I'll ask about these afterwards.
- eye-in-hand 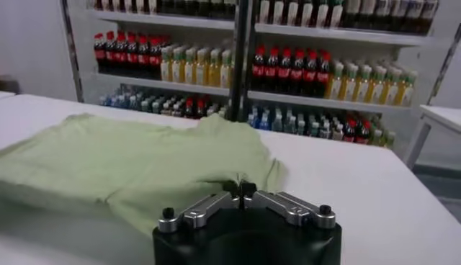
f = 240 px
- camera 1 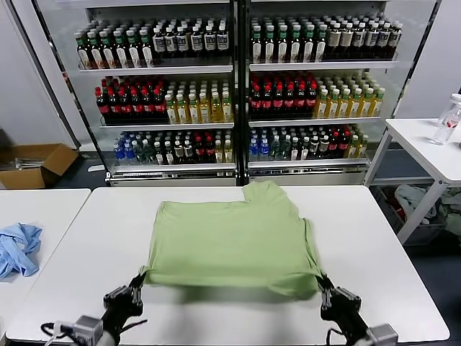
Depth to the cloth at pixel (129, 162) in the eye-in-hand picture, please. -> Its depth is about 481 mm.
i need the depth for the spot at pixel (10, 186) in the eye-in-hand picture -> Roughly 376 mm.
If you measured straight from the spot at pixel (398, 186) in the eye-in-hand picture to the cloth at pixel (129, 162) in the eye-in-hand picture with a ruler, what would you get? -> That's roughly 551 mm.
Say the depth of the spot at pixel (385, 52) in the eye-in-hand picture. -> Its depth is about 1484 mm.
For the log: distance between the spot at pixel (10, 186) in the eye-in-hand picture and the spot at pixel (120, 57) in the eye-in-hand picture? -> Looks like 1232 mm.
